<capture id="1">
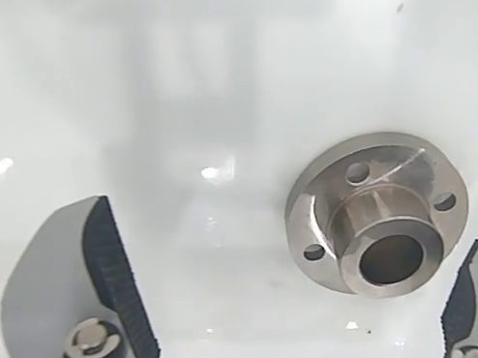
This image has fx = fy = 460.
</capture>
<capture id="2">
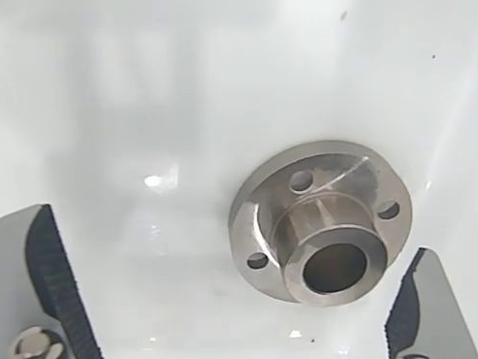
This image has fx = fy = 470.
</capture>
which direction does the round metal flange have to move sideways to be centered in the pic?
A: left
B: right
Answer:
A
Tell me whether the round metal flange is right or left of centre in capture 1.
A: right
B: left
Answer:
A
